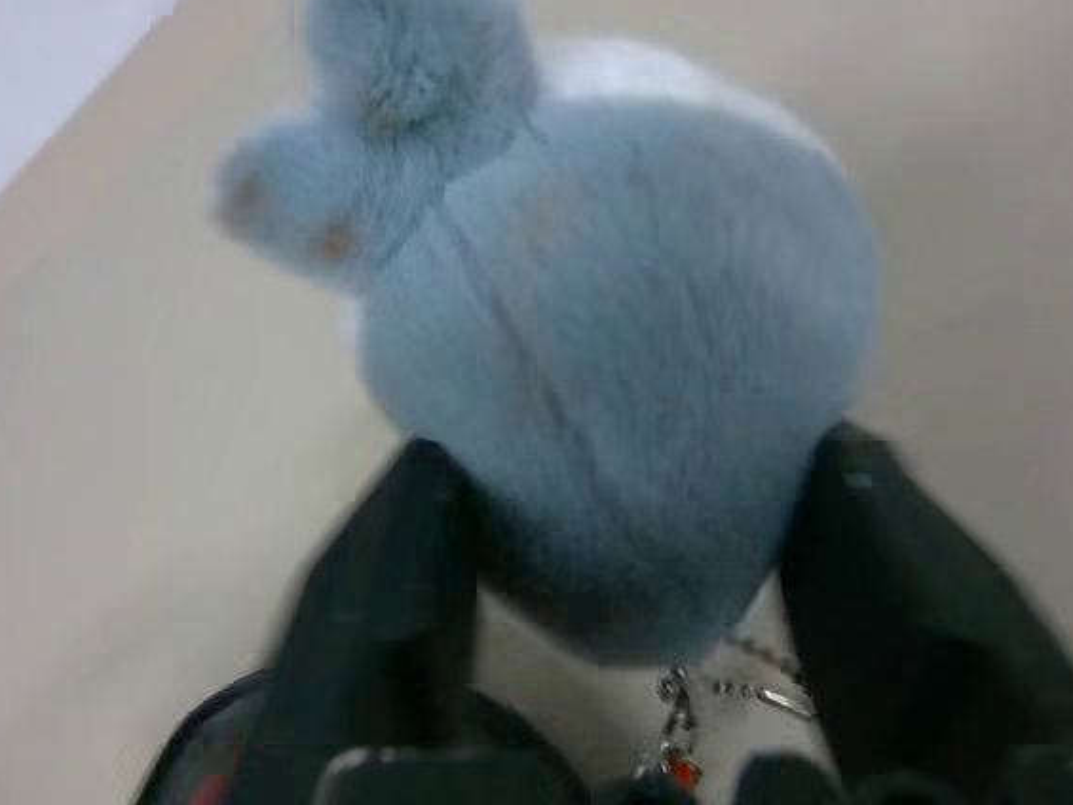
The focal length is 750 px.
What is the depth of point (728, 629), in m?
0.083
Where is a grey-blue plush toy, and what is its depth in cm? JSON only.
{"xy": [602, 259], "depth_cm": 7.0}
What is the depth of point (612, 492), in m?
0.073
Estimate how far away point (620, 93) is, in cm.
7.6
